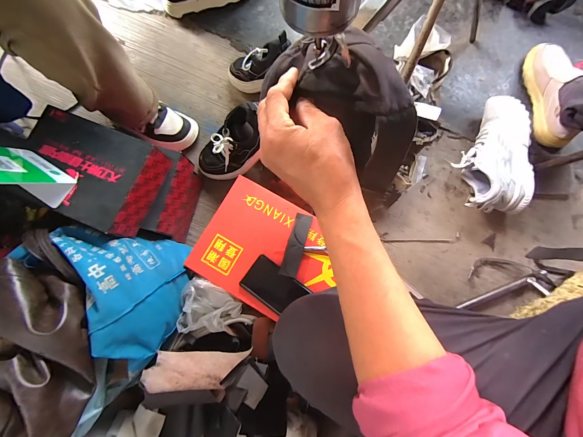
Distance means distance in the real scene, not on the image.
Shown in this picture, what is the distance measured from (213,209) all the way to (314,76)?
493 millimetres

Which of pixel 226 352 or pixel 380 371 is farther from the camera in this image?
pixel 226 352

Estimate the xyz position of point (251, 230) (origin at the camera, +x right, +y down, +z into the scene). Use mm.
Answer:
(-81, 25, 575)

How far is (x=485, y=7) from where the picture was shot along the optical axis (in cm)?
77.5

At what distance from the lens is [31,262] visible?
0.436 metres

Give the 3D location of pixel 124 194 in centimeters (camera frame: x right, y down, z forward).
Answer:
(-27.8, -4.0, 46.8)

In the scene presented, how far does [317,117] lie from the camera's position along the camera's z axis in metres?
0.266

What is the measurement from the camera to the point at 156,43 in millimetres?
770

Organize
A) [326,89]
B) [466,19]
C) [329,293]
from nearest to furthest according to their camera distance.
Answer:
[326,89]
[329,293]
[466,19]

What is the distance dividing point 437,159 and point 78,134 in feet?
2.574

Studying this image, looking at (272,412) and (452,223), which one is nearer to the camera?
(272,412)

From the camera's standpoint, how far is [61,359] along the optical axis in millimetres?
382

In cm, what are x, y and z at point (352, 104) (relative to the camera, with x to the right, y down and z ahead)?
(6.1, -11.4, 28.1)

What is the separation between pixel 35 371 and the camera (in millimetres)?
368

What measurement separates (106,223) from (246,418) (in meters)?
0.392

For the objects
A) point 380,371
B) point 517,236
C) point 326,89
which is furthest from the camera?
point 517,236

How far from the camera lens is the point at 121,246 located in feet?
1.571

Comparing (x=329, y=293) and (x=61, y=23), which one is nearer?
(x=329, y=293)

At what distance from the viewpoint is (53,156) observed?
476 millimetres

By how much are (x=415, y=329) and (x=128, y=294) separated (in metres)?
0.418

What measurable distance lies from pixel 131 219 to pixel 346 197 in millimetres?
415

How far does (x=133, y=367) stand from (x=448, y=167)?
79.1cm

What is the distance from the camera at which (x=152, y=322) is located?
1.551 ft
